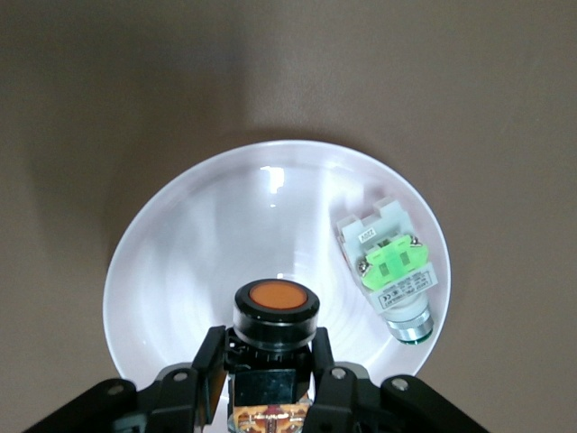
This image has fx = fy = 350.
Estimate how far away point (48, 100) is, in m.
0.151
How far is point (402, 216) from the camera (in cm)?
17.6
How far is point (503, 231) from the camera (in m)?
0.214
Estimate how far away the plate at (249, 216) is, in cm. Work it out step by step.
True span ~ 17.2 cm
Opposite edges: (110, 266), (448, 260)
Apparent span = sqrt((448 - 110)**2 + (266 - 260)**2) = 338 px
Distance from the camera = focal length * true span / apparent span = 350 * 17.2 / 338 = 17.8 cm
